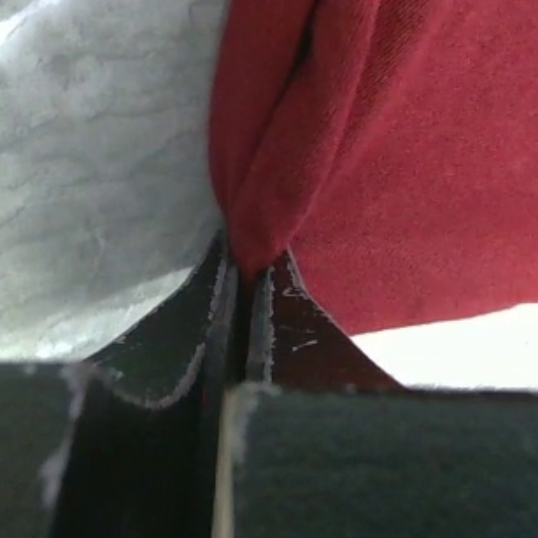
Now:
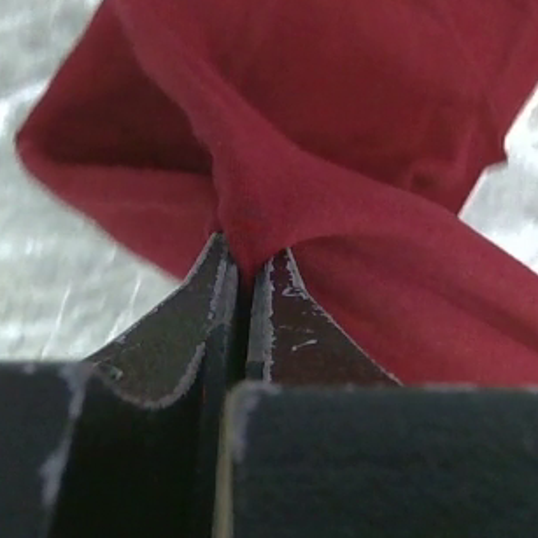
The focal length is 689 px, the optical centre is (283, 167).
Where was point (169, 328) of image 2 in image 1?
on the gripper
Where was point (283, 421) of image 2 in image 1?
on the gripper
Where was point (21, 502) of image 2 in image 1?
on the gripper
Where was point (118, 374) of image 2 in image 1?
on the gripper
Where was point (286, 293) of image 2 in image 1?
on the gripper
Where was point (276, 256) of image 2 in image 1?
on the gripper
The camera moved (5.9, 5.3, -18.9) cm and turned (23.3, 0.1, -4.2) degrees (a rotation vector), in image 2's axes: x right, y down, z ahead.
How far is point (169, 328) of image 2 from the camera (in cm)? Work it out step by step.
In image 1: it moves with the camera, so can't triangulate
Depth by eye ~ 9.1 cm
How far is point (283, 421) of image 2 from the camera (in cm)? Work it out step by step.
In image 1: it moves with the camera, so can't triangulate
Depth by eye ~ 3.2 cm
